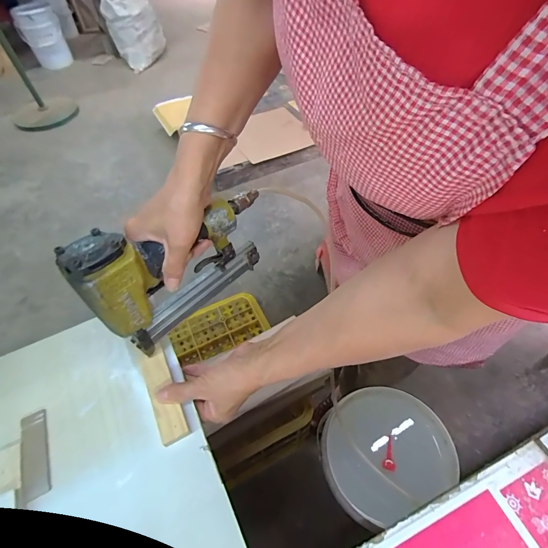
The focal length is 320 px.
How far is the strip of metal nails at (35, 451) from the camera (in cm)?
35.5
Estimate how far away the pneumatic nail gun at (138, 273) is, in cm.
38.6
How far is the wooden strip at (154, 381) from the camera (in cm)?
38.5
